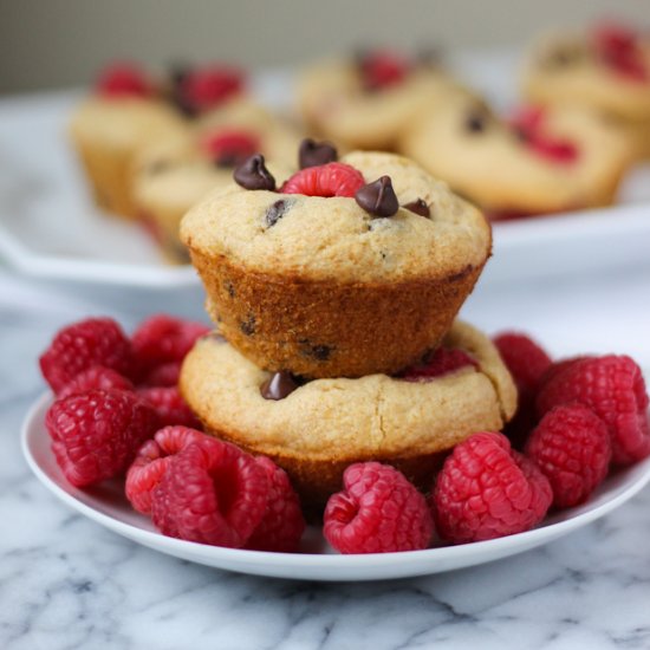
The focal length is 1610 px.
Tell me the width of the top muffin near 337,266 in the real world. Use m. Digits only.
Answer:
0.059
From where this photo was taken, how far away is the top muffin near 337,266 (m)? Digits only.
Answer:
0.320
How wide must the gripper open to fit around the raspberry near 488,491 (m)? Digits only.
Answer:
0.023
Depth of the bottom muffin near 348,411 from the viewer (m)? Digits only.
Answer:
0.327
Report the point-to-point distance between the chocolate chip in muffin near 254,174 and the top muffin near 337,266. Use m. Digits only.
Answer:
0.030
